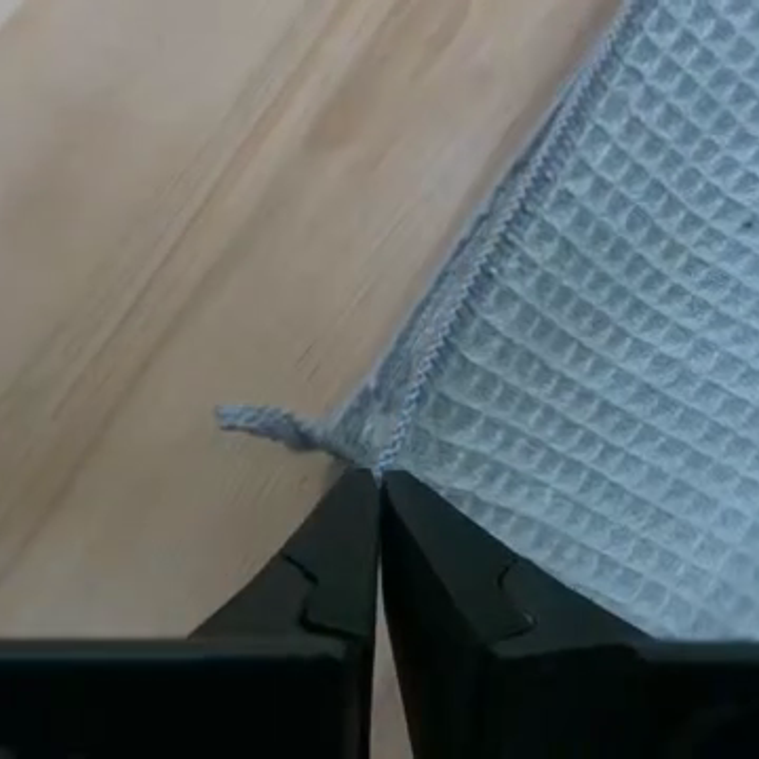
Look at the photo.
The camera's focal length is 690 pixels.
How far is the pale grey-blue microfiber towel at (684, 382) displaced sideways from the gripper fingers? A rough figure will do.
The arm's lateral step to align the jaws with the pale grey-blue microfiber towel at (684, 382) is 3 inches to the right.

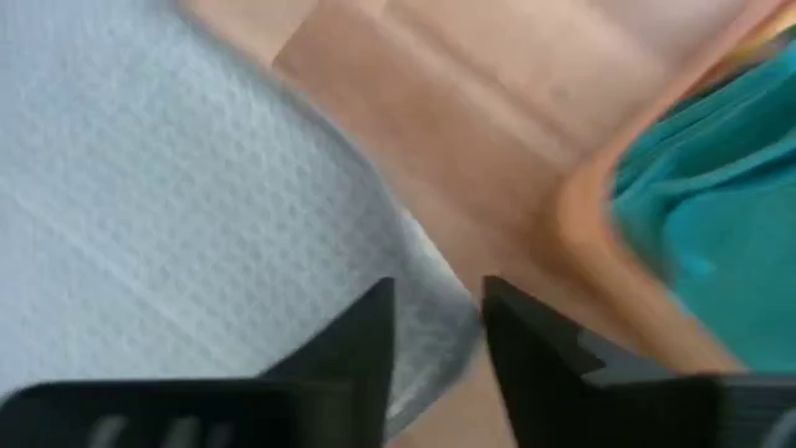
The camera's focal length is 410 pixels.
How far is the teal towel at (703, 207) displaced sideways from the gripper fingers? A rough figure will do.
The arm's lateral step to align the jaws with the teal towel at (703, 207) is 3 inches to the right.

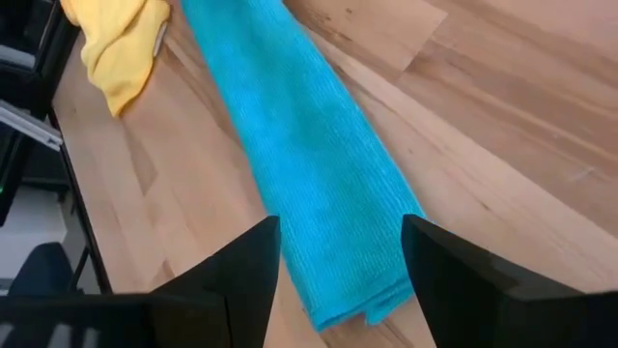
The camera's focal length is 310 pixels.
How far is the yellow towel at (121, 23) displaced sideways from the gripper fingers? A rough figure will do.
The arm's lateral step to align the jaws with the yellow towel at (121, 23) is 9 inches to the left.

